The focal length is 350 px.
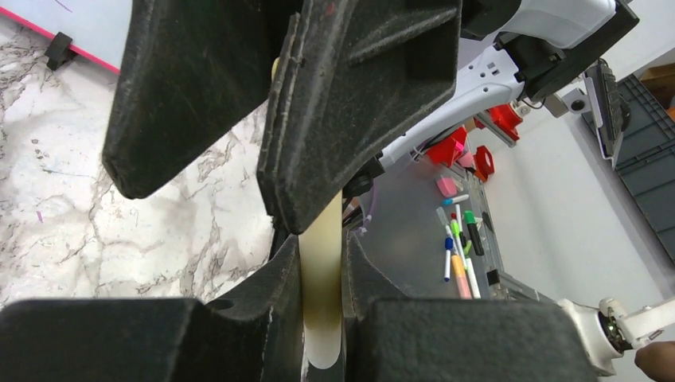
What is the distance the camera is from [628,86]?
7.259ft

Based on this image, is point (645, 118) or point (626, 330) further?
point (645, 118)

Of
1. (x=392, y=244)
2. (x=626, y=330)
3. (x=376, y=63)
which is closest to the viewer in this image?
(x=376, y=63)

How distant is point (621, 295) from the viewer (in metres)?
1.856

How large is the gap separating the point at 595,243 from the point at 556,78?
7.059ft

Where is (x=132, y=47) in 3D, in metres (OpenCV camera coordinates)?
(-0.048, -0.034, 0.079)

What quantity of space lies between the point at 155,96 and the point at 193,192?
372mm

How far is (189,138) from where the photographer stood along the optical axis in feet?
0.306

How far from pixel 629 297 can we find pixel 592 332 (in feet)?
4.676

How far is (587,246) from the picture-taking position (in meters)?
2.084

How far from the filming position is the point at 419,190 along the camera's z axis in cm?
75.9

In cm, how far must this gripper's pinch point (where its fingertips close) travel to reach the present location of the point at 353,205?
44.3

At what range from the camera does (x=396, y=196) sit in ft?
2.272

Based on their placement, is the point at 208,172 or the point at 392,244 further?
the point at 392,244

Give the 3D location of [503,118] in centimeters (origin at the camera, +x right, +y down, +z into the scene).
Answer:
(63.4, -29.7, 133.8)

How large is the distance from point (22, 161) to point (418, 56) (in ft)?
1.303

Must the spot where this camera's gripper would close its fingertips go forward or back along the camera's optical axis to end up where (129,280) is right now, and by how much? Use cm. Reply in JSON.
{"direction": "forward", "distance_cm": 18.7}

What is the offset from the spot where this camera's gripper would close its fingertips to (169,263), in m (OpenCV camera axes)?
(-0.177, 0.055, 0.218)

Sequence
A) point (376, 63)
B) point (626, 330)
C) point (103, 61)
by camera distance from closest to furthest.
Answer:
point (376, 63) < point (103, 61) < point (626, 330)

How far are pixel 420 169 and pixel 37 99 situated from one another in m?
0.678

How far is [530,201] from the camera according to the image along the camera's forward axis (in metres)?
2.502

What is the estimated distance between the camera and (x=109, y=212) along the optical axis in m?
0.355

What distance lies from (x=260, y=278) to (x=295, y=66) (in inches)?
2.15

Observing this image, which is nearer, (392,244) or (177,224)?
(177,224)

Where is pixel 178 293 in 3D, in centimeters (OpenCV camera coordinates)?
(-17.0, 10.3, 35.9)

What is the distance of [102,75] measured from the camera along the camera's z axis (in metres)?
0.425

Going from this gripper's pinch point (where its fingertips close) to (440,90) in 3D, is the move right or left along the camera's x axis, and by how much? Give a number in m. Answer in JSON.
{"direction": "right", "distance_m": 0.040}
